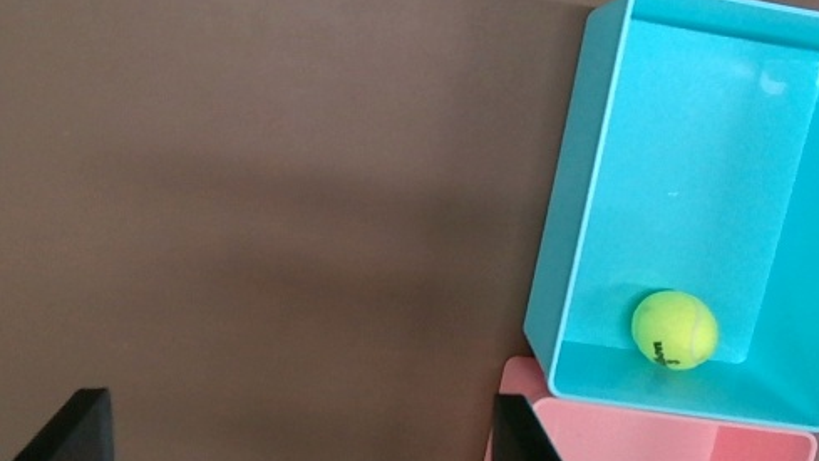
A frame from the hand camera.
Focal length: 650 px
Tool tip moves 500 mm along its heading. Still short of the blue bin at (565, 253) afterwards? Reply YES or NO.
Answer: NO
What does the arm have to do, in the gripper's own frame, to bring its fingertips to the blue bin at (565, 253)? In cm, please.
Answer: right 19 / down 5 / forward 35
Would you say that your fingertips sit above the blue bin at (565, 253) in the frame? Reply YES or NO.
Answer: NO
